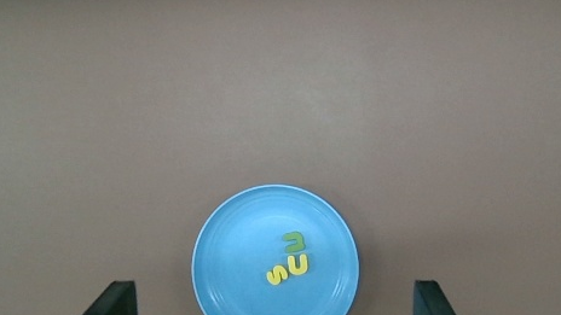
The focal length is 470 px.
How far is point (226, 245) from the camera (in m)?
0.575
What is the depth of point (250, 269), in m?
0.572
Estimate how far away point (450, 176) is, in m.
0.587
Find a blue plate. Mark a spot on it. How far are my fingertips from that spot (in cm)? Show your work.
Where the fingertips would meet: pixel (276, 290), depth ≈ 16.4 cm
Blue plate: pixel (273, 258), depth ≈ 57.3 cm
Forward = object depth - fingertip depth = 57.3 - 16.4 = 40.9 cm
Right of the fingertips ≈ -2.9 cm
Down from the fingertips ≈ 11.6 cm
Distance = √(forward² + right² + down²) = √(40.9² + (-2.9)² + 11.6²) = 42.6 cm
